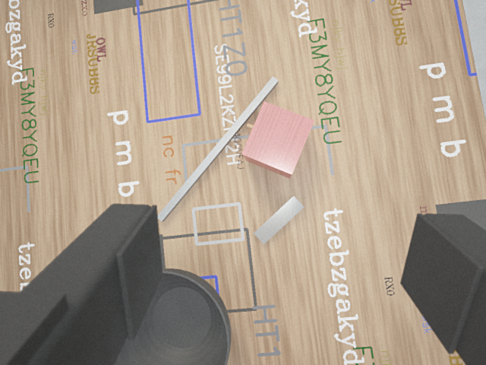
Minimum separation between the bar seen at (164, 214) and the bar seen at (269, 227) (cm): 9.3
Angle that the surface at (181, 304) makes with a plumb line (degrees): 90
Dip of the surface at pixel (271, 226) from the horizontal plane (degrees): 0
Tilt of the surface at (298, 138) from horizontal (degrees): 0
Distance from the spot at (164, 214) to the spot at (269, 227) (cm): 12.7
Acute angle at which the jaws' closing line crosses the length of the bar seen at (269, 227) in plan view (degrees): 45
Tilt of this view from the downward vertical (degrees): 8
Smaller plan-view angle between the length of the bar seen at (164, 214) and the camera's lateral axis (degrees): 50
